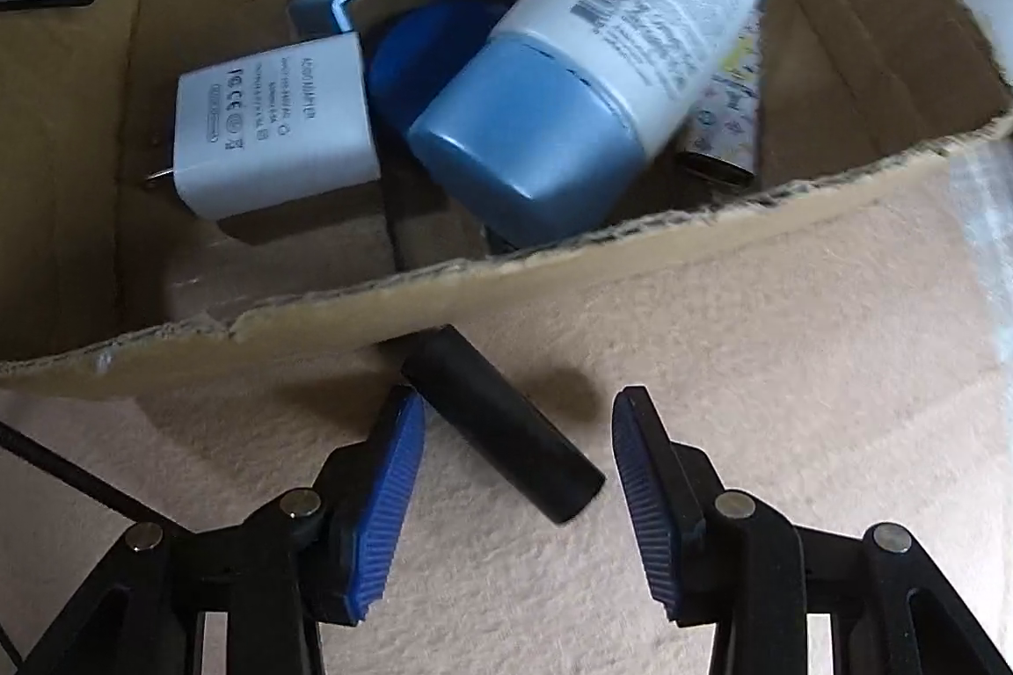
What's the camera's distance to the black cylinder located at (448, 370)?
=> Roughly 12.0cm.
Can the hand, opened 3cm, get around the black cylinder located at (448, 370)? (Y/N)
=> Y.
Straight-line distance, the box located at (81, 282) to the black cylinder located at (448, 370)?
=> Somewhere around 9.8cm.
